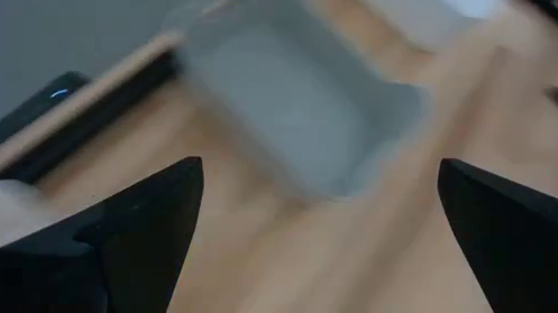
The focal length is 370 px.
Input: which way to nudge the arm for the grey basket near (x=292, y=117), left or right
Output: left
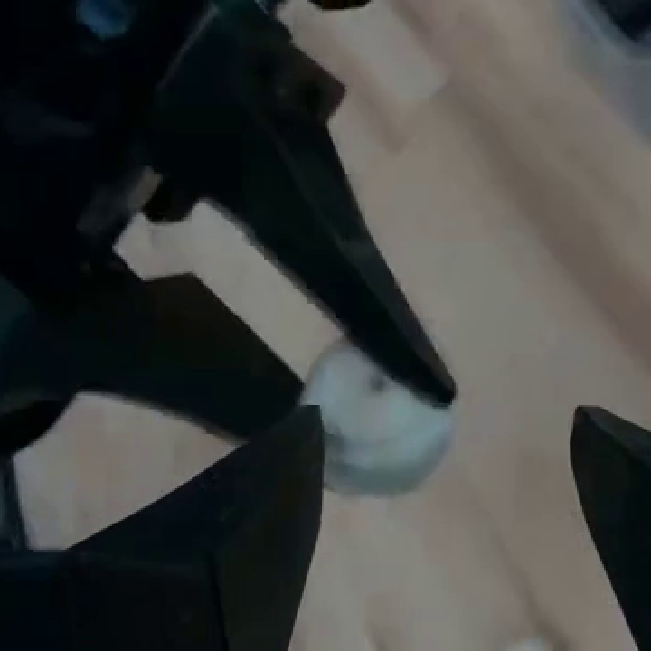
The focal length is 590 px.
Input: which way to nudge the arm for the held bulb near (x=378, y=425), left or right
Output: left
